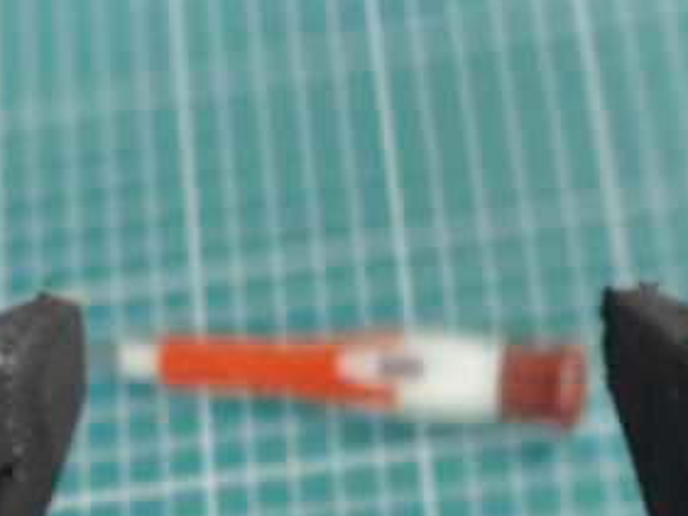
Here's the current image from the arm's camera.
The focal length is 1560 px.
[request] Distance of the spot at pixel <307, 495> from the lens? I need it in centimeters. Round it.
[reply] It's roughly 35 centimeters from the lens.
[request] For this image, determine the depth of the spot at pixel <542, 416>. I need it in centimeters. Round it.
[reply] The spot at pixel <542, 416> sits about 33 centimeters away.
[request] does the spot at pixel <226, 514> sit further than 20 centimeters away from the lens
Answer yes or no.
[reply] Yes
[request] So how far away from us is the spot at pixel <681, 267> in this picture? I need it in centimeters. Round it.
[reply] Roughly 35 centimeters.
